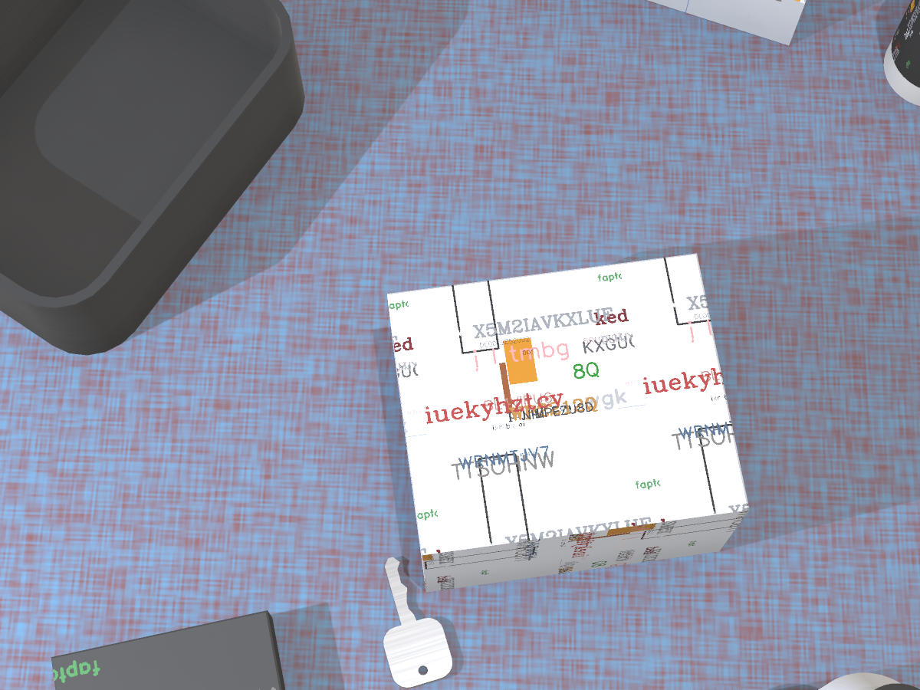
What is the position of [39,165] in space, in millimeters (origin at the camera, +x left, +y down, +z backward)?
(198, -84, -753)

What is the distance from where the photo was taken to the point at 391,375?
0.722 meters

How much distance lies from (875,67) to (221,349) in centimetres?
34.1

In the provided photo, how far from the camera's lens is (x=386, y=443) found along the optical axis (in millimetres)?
712

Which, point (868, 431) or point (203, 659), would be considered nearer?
point (203, 659)

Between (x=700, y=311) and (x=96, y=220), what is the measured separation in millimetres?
286

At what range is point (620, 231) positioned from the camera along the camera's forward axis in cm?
74.6

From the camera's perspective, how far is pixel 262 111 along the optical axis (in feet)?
2.355

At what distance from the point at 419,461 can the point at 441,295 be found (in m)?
0.070

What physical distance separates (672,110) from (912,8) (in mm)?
118

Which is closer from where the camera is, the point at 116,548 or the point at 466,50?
the point at 116,548

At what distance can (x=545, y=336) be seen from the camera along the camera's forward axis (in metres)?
0.645

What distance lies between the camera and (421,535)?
618mm

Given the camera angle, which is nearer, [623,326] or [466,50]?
[623,326]

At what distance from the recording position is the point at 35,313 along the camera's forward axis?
0.681 m

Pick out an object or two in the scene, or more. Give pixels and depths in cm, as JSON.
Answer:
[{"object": "key", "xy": [414, 641], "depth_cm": 67.9}]

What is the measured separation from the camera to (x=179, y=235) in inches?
28.08

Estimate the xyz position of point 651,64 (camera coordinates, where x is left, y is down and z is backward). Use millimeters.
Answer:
(-92, -136, -775)
